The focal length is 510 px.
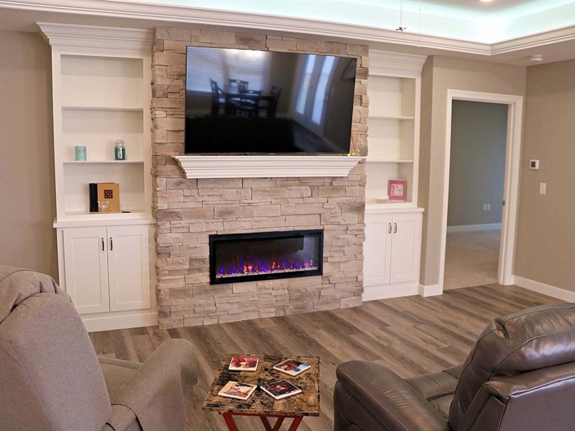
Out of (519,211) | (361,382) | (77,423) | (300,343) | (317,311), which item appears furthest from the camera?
(519,211)

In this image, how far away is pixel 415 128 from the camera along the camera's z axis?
5.05 meters

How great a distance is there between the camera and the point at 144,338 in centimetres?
398

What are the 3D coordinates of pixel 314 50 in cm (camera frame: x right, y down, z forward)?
(23, -141, 432)

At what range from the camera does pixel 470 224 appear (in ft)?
29.1

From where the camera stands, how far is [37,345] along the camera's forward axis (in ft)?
4.16

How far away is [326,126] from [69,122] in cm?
214

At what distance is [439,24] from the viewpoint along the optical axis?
474 cm

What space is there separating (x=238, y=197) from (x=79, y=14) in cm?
177

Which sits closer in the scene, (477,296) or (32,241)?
(32,241)

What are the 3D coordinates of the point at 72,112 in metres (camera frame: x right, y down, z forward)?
(-1.78, -0.86, 4.24)

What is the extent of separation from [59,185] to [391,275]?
123 inches

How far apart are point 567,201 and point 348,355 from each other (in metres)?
2.95

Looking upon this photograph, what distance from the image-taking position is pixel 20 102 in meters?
4.12

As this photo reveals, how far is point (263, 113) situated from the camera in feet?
13.4

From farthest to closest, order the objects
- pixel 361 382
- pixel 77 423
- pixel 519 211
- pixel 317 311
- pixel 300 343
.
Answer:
pixel 519 211 > pixel 317 311 > pixel 300 343 > pixel 361 382 > pixel 77 423

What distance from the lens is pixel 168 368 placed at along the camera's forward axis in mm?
1920

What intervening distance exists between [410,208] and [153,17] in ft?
9.62

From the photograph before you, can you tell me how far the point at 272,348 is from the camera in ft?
12.4

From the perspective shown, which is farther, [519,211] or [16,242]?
[519,211]

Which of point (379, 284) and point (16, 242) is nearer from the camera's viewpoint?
point (16, 242)

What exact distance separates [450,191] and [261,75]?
548cm

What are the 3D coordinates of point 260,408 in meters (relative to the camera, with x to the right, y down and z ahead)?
(-0.10, 0.71, 1.86)
